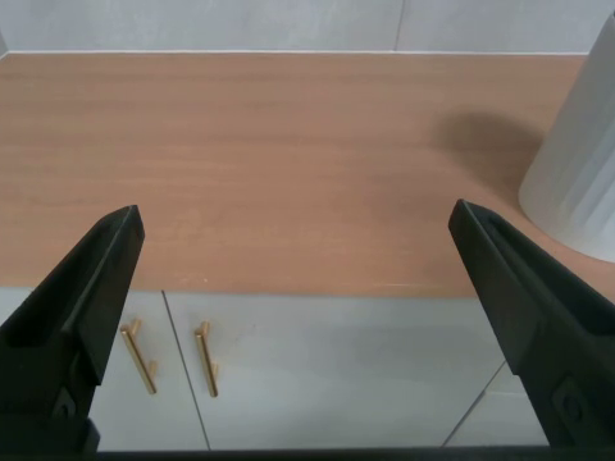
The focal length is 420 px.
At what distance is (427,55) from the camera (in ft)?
2.802

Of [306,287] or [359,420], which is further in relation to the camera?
[359,420]

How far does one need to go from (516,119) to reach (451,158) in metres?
0.173

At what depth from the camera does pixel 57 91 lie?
2.206 feet

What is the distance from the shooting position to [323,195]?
19.24 inches

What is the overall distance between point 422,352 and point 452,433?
0.320 m

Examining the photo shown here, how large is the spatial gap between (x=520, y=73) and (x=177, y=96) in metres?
0.618

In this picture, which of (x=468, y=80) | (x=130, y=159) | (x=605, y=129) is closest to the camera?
(x=605, y=129)

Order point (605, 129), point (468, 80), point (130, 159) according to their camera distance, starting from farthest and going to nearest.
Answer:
point (468, 80) → point (130, 159) → point (605, 129)

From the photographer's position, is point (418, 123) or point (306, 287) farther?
point (418, 123)

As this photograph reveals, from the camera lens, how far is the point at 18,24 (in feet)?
2.513

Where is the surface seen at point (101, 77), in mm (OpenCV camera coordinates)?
(-370, -276, 718)

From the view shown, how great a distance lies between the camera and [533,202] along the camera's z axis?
18.25 inches

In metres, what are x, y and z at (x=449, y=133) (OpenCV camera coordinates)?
(0.199, -0.138, 0.615)

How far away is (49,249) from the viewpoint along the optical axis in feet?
1.319

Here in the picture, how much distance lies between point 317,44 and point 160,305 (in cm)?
64.7

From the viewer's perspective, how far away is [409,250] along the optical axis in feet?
1.410

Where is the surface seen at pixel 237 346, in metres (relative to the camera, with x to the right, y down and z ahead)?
(-0.080, 0.132, 0.467)

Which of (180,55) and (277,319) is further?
(180,55)

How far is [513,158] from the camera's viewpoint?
570mm

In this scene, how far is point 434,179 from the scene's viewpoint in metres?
0.524

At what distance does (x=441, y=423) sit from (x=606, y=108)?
20.12 inches

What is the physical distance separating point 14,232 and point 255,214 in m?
0.260
